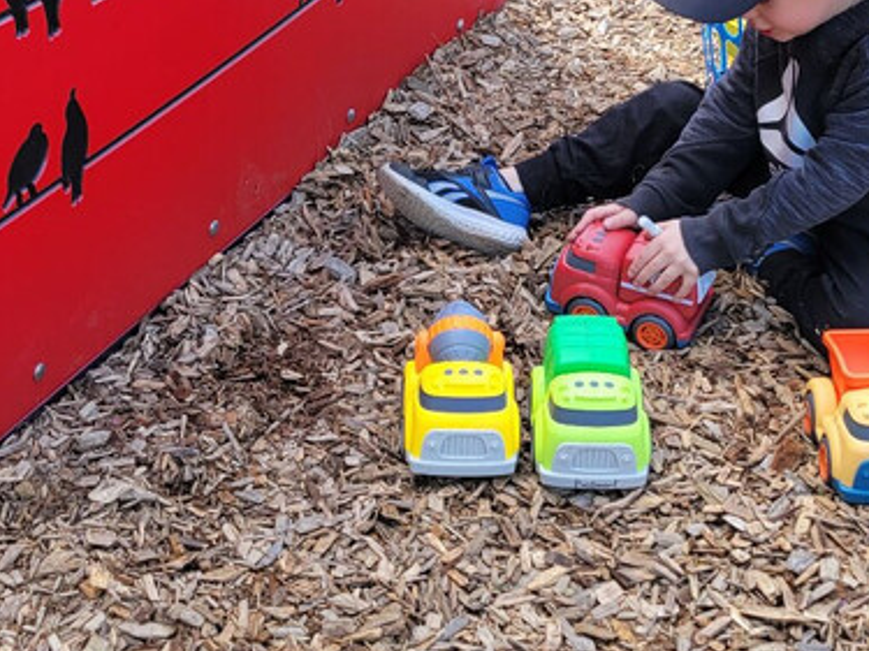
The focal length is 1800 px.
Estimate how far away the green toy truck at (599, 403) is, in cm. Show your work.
Edges: (591, 314), (591, 490)
Actual span ≈ 22.8 cm
Span in pixels = 490 − 314 = 176 px
Distance from the camera = focal length × actual span ÷ span in pixels = 1800 × 22.8 ÷ 176 = 233.2 cm
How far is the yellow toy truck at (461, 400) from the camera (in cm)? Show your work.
Edges: (462, 300), (461, 478)
Actual span ≈ 23.0 cm
Span in pixels = √((462 − 461)² + (478 − 300)²) = 178 px
Distance from the camera = focal length × actual span ÷ span in pixels = 1800 × 23.0 ÷ 178 = 232.6 cm
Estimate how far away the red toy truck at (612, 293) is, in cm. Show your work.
Edges: (559, 252), (707, 310)
Actual span ≈ 23.1 cm
Span in pixels = √((707 − 559)² + (310 − 252)²) = 159 px
Distance from the camera = focal length × actual span ÷ span in pixels = 1800 × 23.1 ÷ 159 = 261.5 cm
